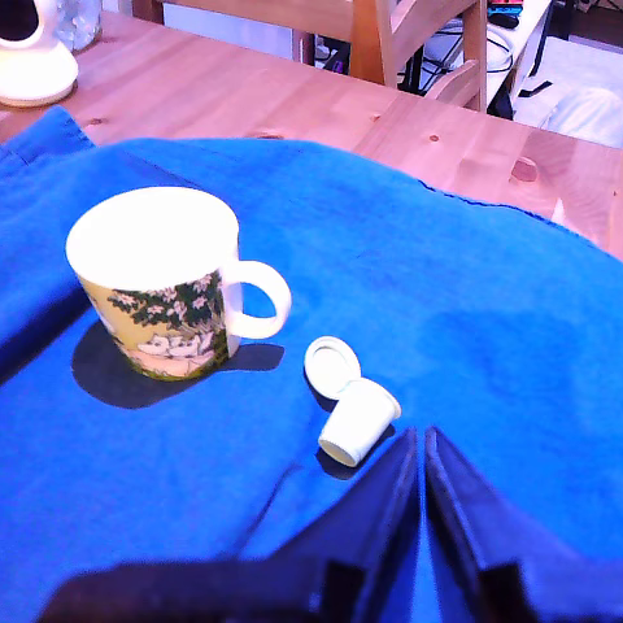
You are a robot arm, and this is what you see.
**Question:** is the patterned mug thinner than 1.4 inches across
Return a boolean.
**Answer:** false

**Question:** Estimate the real-world distance between the patterned mug near (165, 286) and the pale capsule near (356, 425). Use inches. A rough figure will do.
**Answer:** 5 inches

